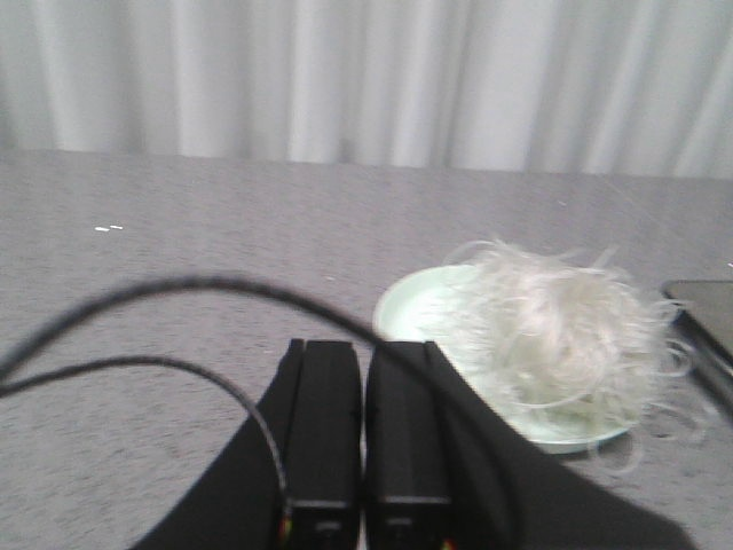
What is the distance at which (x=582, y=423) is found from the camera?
0.336 metres

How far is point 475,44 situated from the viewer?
0.673 metres

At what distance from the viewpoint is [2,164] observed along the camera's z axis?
1.963 feet

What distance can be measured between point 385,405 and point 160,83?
0.636 metres

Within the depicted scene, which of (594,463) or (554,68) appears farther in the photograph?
(554,68)

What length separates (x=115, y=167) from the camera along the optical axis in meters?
0.621

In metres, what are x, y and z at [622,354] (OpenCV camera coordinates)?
(0.148, 0.061, 0.328)

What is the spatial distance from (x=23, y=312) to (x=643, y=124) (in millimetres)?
755

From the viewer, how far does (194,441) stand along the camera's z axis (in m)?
0.313

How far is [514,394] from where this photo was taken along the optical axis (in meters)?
0.332

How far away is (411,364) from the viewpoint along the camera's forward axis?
102mm

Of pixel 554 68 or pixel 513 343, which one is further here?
pixel 554 68

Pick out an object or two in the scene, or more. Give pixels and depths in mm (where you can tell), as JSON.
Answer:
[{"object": "plate", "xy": [418, 304], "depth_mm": 437}, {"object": "black cable", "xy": [174, 284]}]

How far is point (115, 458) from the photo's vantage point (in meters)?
0.299

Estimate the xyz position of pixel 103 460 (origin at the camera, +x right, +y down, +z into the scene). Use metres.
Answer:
(-0.138, 0.110, 0.297)

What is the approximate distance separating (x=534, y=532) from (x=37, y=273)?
462 millimetres

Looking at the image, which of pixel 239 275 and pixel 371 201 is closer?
pixel 239 275

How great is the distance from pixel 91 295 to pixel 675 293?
0.435m
